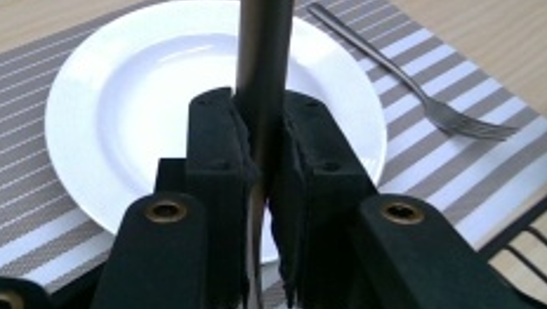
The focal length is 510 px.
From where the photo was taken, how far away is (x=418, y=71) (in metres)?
0.415

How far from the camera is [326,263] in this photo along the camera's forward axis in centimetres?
8.5

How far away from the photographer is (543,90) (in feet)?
1.393

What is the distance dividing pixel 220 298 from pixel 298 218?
1.8cm

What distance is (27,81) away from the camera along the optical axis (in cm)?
34.9

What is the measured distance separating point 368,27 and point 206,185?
1.278 ft

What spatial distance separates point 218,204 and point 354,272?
0.024 meters

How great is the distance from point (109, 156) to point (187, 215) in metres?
0.242

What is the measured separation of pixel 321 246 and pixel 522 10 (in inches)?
18.86

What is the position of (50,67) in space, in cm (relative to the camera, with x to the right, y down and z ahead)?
(-16.6, -6.4, 36.0)

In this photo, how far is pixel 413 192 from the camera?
0.347 metres

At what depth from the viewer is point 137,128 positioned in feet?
1.078

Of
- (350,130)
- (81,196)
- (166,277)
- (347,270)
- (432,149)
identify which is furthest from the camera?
(432,149)

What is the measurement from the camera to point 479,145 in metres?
0.380

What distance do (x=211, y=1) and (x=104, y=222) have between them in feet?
0.634

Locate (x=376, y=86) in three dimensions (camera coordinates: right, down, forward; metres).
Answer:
(0.077, -0.053, 0.398)

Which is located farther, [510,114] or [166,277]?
[510,114]

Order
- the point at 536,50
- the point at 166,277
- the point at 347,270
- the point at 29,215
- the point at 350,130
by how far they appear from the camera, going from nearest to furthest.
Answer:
the point at 166,277, the point at 347,270, the point at 29,215, the point at 350,130, the point at 536,50

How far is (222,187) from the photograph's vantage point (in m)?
0.076

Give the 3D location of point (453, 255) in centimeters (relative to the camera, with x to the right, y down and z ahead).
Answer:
(2.2, 1.2, 6.7)

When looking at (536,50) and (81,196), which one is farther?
(536,50)

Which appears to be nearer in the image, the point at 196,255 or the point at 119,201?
the point at 196,255

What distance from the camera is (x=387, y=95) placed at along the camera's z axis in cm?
39.4
